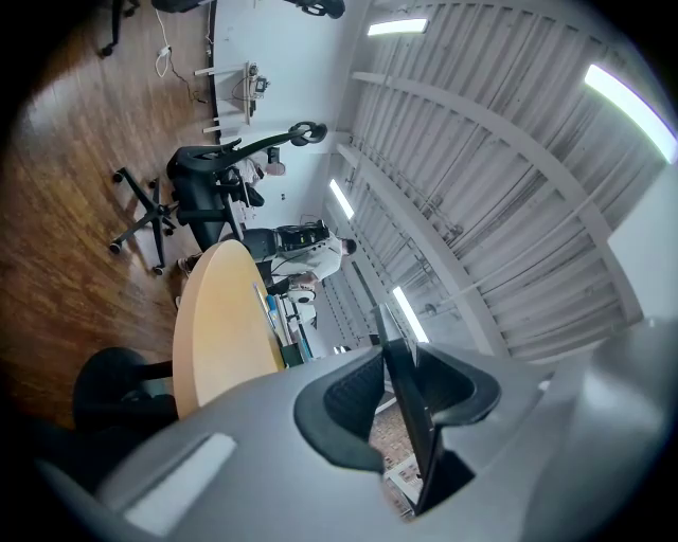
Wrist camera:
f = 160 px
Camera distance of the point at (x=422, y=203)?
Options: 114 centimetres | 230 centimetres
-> 230 centimetres
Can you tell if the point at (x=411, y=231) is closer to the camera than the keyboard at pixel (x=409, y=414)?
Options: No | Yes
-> No
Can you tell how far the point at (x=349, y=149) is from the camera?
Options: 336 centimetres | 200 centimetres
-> 336 centimetres
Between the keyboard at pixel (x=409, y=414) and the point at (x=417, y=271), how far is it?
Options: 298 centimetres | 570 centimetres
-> 298 centimetres
